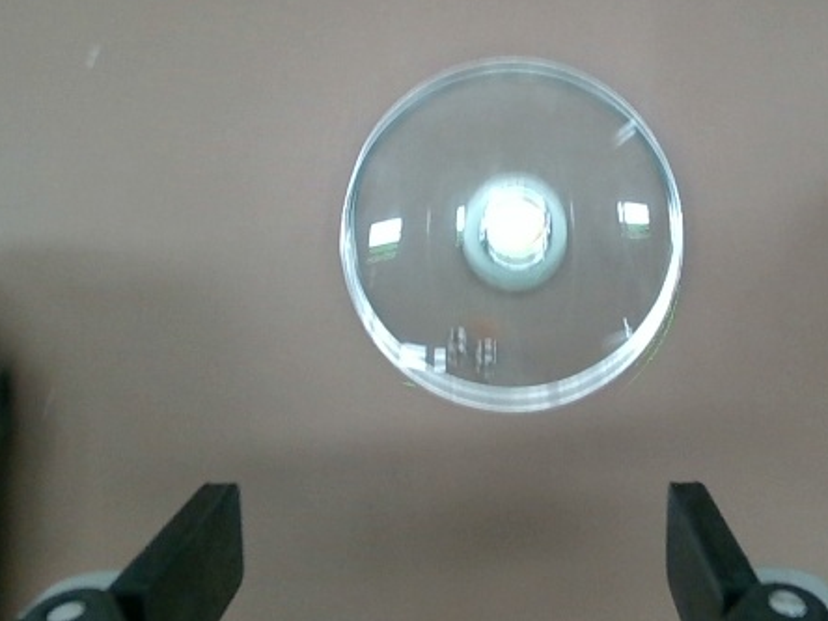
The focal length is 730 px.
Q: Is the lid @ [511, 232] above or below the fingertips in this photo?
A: Above
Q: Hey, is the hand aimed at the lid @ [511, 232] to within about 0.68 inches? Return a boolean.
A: False
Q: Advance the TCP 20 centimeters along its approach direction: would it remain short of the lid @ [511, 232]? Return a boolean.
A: True
